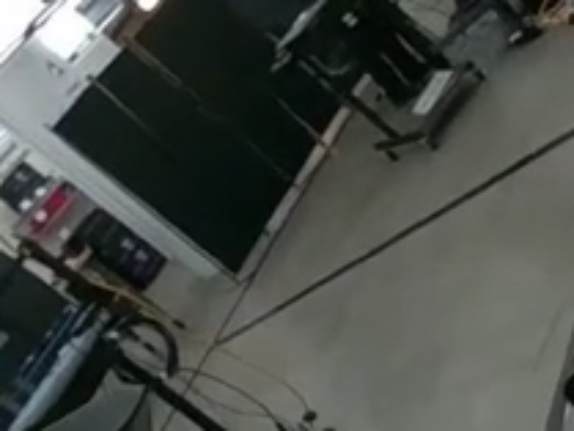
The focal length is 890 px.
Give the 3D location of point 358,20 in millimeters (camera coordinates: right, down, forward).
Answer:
(422, -1143, 5327)

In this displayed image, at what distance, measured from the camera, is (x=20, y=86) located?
5423 mm

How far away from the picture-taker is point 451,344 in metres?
3.297

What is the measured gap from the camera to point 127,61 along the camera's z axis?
18.431 feet

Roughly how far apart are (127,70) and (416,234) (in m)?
2.271

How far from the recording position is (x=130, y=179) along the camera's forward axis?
5611 millimetres

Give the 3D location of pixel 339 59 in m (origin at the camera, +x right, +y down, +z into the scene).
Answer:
(0.316, -0.938, 5.445)

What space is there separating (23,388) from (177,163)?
2.556 meters

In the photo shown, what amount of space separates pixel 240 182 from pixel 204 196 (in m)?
0.251

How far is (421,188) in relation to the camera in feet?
15.717

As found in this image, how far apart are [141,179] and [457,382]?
3.077 m

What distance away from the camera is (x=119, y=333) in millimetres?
3440

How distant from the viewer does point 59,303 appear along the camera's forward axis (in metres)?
3.378

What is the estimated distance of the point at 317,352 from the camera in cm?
432.0

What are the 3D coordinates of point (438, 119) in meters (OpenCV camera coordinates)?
(0.880, -0.554, 5.222)

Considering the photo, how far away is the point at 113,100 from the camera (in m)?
5.592
